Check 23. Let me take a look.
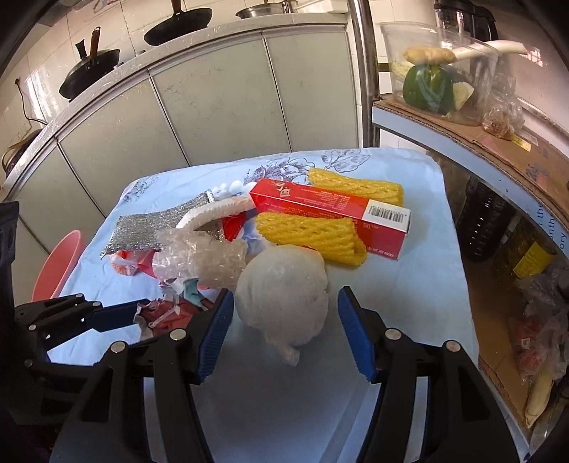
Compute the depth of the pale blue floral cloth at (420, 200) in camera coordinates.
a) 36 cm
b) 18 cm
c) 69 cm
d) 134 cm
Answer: b
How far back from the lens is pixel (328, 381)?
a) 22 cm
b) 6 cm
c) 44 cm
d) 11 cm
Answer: d
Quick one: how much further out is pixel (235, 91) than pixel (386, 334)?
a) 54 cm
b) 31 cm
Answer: a
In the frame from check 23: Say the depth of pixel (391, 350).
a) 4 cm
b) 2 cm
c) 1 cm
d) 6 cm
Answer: d
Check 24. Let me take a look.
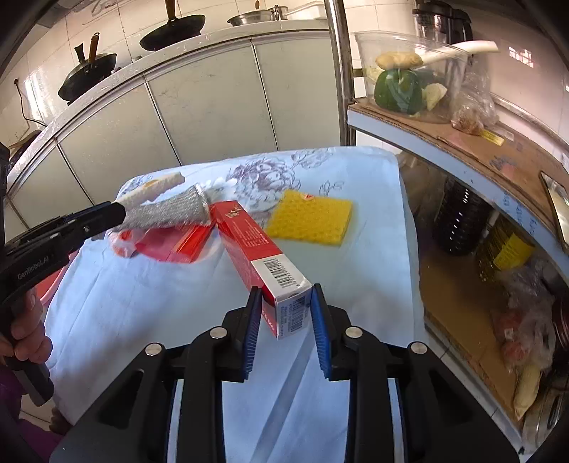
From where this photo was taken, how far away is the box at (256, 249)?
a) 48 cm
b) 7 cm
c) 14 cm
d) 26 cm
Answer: c
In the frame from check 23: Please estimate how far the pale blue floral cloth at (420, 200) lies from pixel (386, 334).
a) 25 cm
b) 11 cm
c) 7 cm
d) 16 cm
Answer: d
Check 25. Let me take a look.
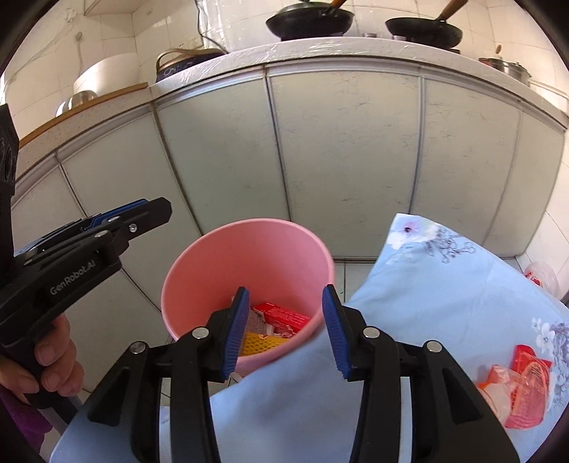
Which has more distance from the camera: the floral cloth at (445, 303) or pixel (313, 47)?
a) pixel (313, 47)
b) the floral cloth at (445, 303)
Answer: a
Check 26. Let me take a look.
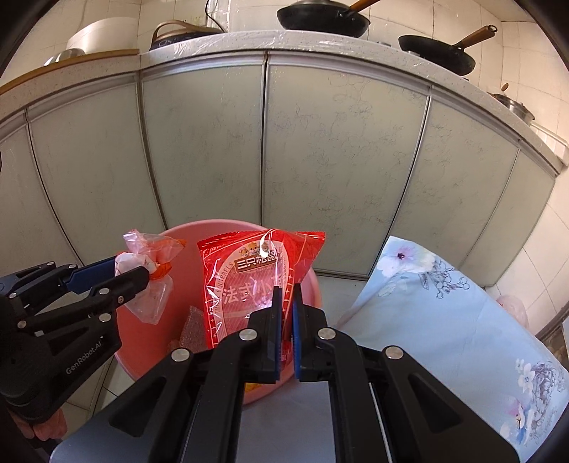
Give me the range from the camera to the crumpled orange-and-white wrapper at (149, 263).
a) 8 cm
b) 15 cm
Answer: b
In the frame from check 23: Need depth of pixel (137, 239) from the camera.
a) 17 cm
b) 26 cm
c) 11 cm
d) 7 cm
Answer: a
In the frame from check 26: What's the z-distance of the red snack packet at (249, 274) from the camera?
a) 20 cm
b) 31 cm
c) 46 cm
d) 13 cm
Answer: d
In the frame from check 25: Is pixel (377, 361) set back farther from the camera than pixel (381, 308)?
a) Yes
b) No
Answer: b
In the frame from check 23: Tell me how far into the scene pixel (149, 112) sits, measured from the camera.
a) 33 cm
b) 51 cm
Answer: b
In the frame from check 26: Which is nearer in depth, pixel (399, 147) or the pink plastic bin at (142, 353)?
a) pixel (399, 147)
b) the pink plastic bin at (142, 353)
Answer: b
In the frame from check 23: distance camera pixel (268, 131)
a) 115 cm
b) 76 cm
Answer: b
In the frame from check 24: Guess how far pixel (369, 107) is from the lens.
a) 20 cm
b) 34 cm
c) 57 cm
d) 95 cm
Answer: b
